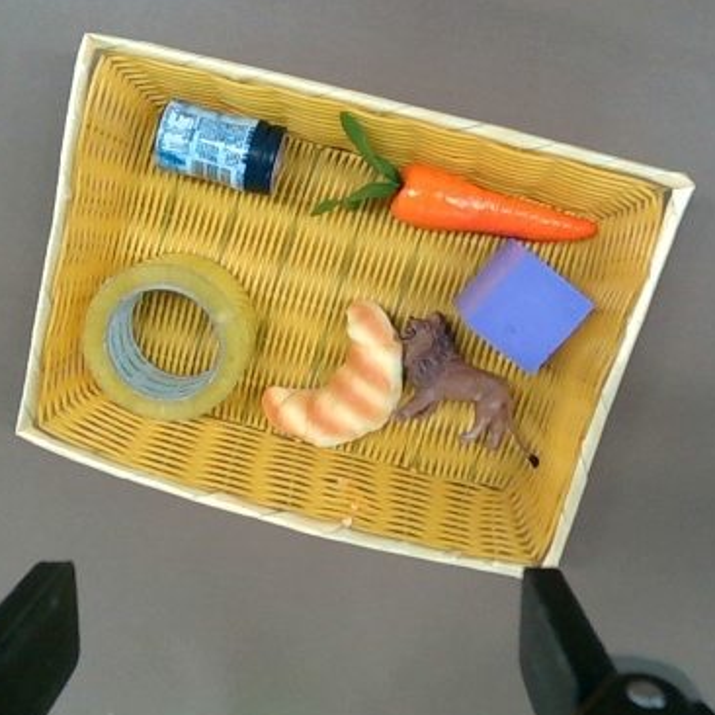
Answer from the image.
Up or down from the gripper's aim in the wrist cam: how far to the purple block at x=518, y=305?
Answer: 2.5 cm up
Distance of the tape at x=145, y=389 from the lens?
Answer: 52.7 cm
vertical offset of the carrot at x=432, y=198 from the tool axis in the gripper's frame?
Answer: 9.4 cm up
How far must the arm move sideways so the gripper is aligned with the carrot at x=432, y=198?
Answer: 6.4 cm to the right
which way to nudge the arm for the tape at x=145, y=389, left or right
Answer: left
What's the along-axis gap between the gripper tips and the striped croissant at x=358, y=399?
Answer: 36.5 cm
Left or right: which way must the jaws travel to line up with the striped croissant at x=358, y=399?
Answer: right
